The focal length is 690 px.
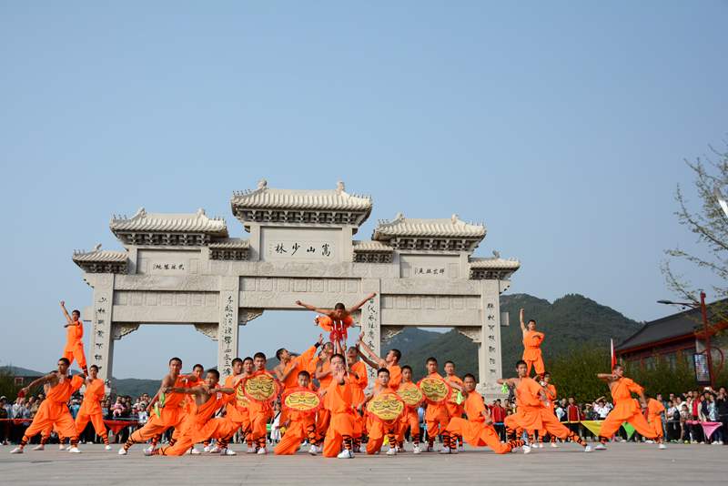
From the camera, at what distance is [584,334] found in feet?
230

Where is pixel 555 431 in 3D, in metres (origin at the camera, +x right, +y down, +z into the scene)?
(2.90, 2.86, 10.39)

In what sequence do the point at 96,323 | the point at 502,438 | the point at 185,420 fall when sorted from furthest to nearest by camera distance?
the point at 96,323, the point at 502,438, the point at 185,420

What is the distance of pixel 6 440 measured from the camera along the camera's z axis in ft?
55.3

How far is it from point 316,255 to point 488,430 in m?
16.4

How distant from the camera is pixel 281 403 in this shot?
434 inches

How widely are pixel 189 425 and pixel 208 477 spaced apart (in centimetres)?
366

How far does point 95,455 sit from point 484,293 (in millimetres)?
18005

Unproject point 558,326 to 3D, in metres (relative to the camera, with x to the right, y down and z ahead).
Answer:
(20.40, 8.74, 71.94)

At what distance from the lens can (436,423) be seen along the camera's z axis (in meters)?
11.1

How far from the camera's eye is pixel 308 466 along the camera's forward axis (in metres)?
7.54

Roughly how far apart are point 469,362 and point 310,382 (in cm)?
5962

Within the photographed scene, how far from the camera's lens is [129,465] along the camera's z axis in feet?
26.2

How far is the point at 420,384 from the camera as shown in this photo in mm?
11141

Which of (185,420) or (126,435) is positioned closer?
(185,420)

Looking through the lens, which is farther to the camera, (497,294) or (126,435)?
(497,294)

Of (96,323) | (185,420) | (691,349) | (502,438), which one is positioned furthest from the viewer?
(691,349)

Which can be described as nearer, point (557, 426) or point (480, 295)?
point (557, 426)

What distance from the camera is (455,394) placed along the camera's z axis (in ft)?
37.3

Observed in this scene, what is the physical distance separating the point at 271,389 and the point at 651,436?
6465 mm

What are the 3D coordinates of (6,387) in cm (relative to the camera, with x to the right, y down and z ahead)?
(-1743, 704, 3344)

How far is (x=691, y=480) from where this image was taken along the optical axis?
5602mm

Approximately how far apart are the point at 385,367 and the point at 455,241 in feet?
54.8
